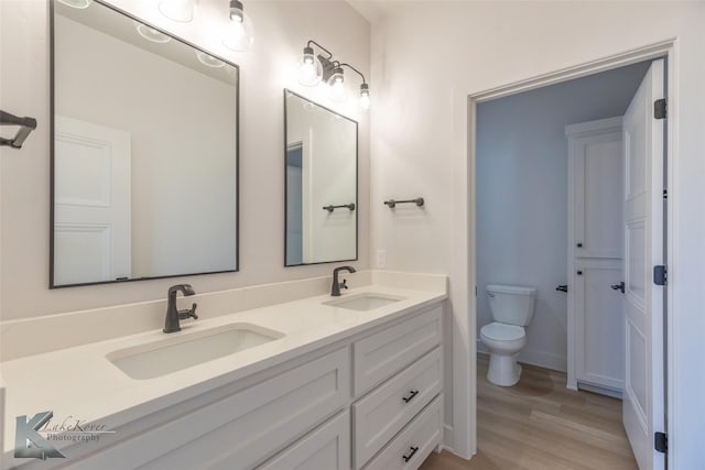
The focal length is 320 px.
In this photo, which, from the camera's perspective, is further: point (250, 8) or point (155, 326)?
point (250, 8)

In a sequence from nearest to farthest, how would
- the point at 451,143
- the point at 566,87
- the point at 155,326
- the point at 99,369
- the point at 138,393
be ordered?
the point at 138,393 → the point at 99,369 → the point at 155,326 → the point at 451,143 → the point at 566,87

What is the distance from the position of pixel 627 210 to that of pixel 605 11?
104 cm

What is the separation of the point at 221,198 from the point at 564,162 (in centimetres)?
278

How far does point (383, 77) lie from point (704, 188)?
5.55ft

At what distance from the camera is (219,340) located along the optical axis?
118 centimetres

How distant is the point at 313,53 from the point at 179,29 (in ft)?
2.01

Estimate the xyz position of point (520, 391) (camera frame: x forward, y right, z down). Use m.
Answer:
(2.44, 1.28, 1.19)

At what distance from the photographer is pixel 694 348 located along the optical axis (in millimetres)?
1228

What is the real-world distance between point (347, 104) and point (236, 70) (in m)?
0.77

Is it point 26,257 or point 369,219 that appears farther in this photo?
point 369,219

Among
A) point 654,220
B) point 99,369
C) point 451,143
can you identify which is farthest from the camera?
point 451,143

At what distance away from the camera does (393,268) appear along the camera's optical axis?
2057 mm

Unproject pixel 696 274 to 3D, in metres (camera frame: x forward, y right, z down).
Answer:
(1.22, 1.32, 0.15)

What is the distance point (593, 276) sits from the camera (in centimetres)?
242

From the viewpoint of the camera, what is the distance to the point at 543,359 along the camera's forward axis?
2838mm

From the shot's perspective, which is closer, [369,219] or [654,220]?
[654,220]

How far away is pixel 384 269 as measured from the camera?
2.10 meters

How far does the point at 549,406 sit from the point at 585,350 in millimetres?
548

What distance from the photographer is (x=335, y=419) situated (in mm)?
1078

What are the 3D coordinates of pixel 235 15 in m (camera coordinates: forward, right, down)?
(1.25, -0.46, -0.85)

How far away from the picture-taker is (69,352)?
0.91 metres

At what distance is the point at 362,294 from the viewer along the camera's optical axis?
1857 millimetres
